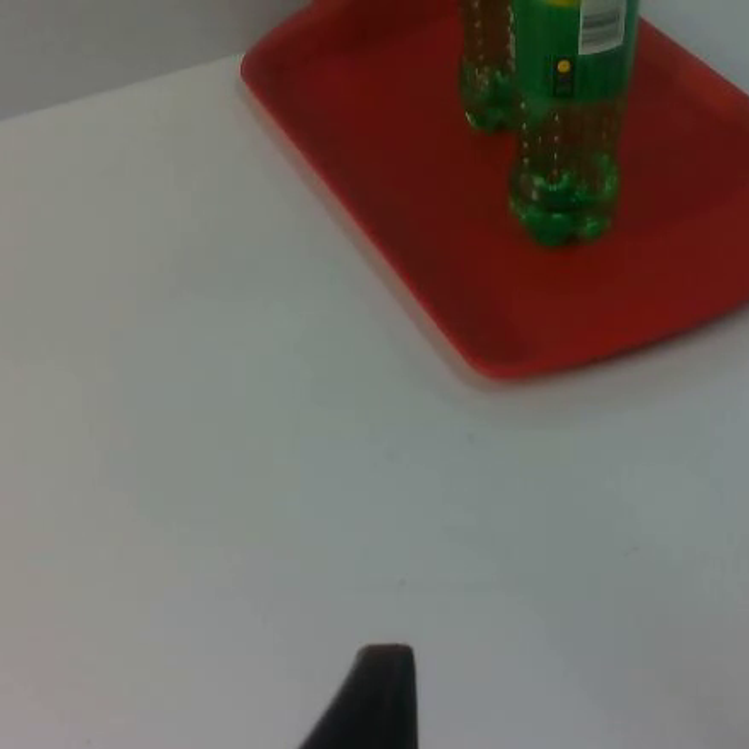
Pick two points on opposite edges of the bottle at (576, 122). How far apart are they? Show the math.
True span ~ 5.2 cm
Edge pixels: (518, 121), (621, 123)
Apparent span = sqrt((621 - 518)**2 + (123 - 121)**2) = 103 px
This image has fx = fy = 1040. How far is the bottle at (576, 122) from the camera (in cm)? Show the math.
Distance = focal length * true span / apparent span = 1040 * 5.2 / 103 = 52.5 cm
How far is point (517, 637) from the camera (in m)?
0.437
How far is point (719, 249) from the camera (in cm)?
57.8
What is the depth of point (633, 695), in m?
0.418
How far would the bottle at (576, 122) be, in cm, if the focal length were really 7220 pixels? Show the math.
Distance = focal length * true span / apparent span = 7220 * 5.2 / 103 = 364.5 cm
